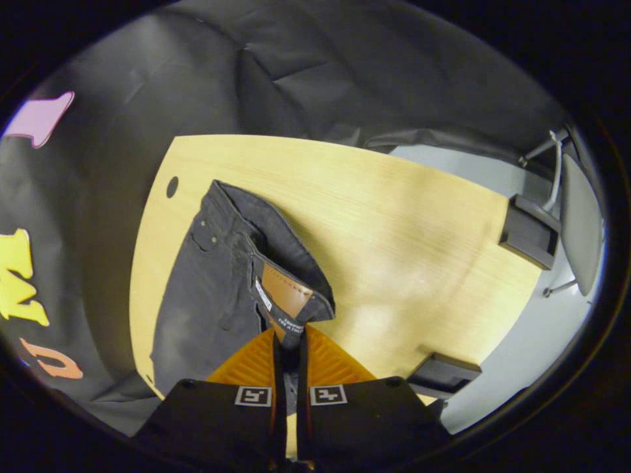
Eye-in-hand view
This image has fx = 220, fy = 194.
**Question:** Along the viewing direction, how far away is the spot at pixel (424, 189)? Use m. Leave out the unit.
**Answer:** 0.181

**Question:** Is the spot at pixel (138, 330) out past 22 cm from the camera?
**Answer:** Yes.

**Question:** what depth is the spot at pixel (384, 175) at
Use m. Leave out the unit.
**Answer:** 0.197

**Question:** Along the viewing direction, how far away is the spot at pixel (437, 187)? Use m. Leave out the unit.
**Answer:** 0.176

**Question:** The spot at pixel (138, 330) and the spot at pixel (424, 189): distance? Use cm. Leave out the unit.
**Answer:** 80.6

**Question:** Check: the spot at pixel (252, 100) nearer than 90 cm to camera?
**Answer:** Yes.

